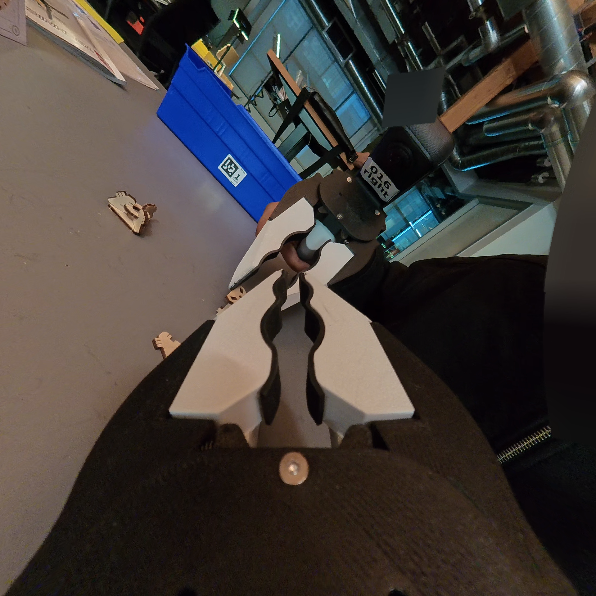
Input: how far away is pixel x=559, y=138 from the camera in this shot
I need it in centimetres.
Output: 202.3
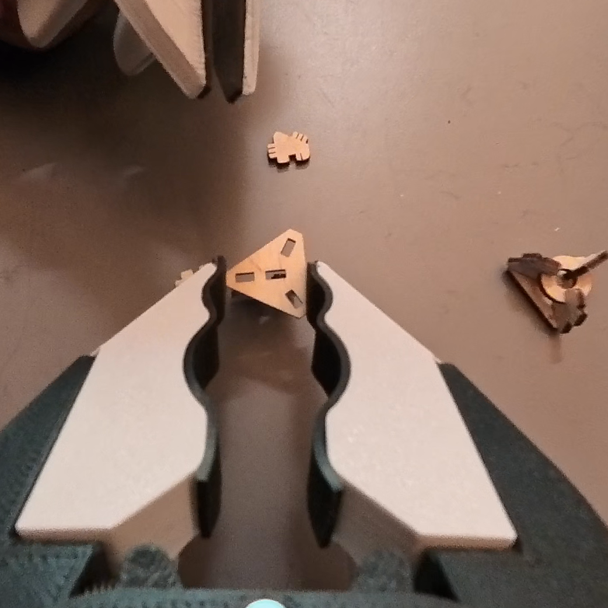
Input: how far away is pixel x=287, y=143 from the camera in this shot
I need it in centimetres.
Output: 19.0
